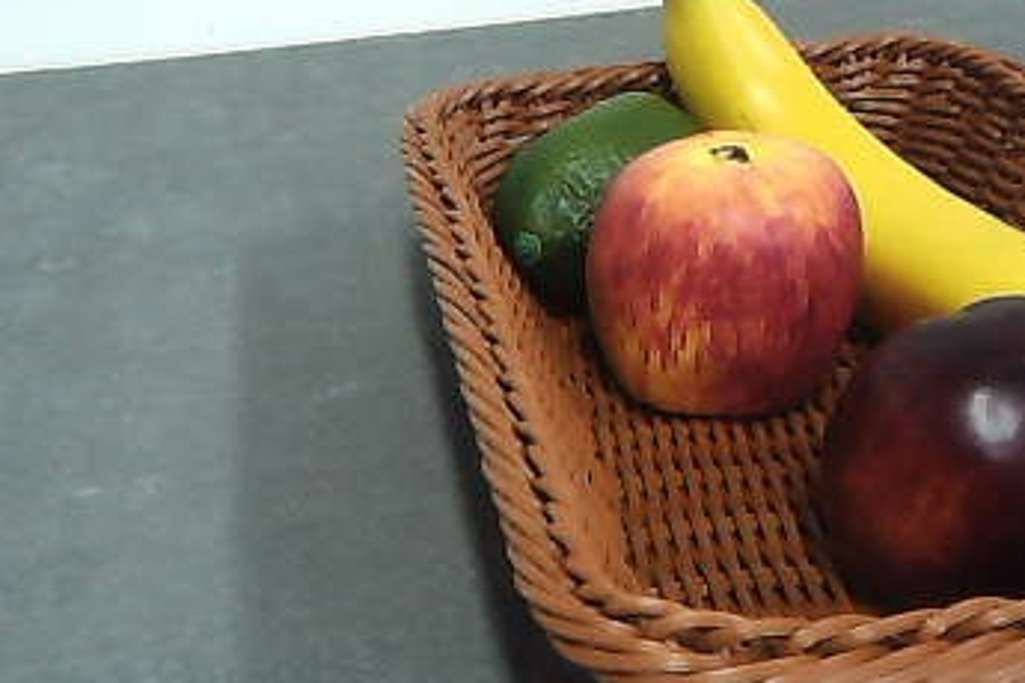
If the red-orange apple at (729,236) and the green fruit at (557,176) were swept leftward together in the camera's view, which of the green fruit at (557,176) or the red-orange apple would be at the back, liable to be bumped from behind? The red-orange apple
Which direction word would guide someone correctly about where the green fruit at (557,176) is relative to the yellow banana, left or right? Left
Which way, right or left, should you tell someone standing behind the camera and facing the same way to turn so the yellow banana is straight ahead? Right
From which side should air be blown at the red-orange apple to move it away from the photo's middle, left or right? Left
